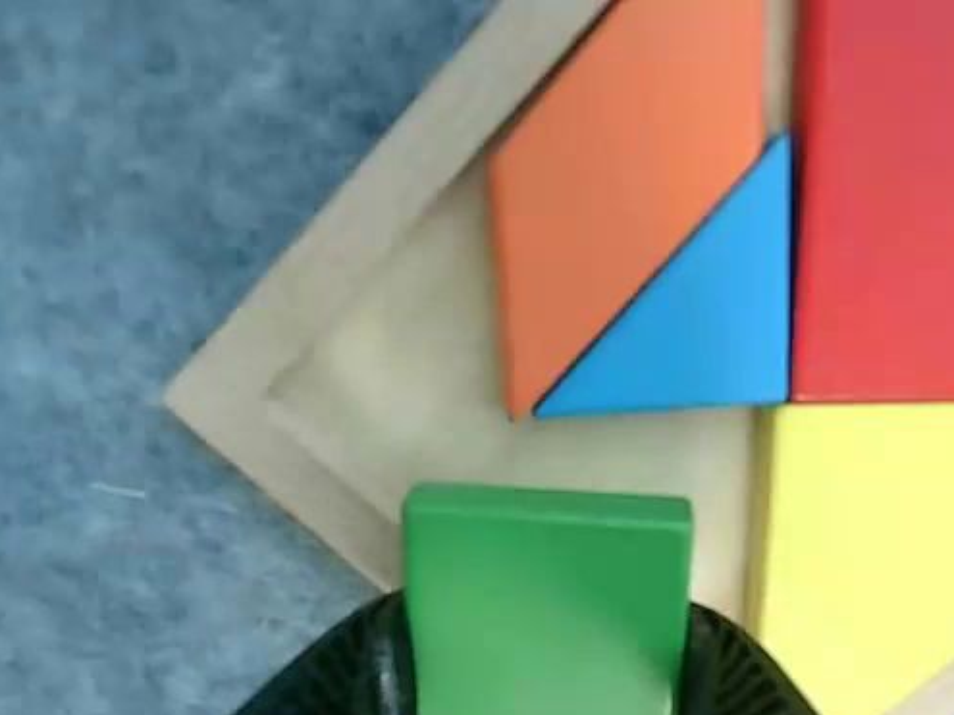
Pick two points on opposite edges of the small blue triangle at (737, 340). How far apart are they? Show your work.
Actual size ~ 2.4 cm
Edge pixels: (657, 270), (789, 386)
Size in the image = sqrt((789 - 657)**2 + (386 - 270)**2) = 176 px
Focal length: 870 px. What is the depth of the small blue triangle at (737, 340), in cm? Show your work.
Depth = focal length * actual size / size in the image = 870 * 2.4 / 176 = 11.9 cm
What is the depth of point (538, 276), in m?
0.115
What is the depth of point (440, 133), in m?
0.111
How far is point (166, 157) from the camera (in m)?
0.119
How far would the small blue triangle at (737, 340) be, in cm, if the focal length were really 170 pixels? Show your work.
Depth = focal length * actual size / size in the image = 170 * 2.4 / 176 = 2.3 cm
